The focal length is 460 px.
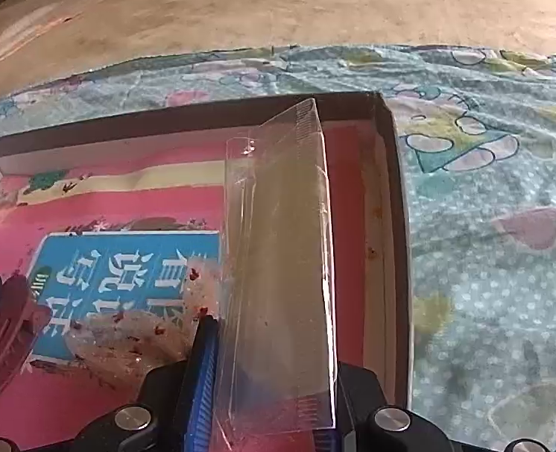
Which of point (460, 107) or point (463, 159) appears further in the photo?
point (460, 107)

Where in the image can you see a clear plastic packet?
(280,266)

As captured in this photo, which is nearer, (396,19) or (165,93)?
(165,93)

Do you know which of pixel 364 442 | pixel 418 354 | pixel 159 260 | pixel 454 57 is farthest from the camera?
pixel 454 57

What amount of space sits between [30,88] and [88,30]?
22.5cm

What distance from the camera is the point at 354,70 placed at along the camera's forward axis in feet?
1.142

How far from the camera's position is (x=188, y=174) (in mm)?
278

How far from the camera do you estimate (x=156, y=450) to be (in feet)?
0.236

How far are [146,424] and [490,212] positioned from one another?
0.192 meters

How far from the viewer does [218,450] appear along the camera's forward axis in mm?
149

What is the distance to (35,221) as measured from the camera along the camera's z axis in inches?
10.84

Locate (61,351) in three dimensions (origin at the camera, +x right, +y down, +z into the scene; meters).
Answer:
(-0.101, 0.060, 0.193)

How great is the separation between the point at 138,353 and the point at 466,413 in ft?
0.405

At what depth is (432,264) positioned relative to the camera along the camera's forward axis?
0.641 ft

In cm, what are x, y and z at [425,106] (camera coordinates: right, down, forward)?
(10.1, -8.1, 29.3)

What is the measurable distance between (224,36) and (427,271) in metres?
0.363

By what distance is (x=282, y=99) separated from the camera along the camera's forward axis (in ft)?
0.861

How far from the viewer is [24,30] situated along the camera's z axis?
0.768m
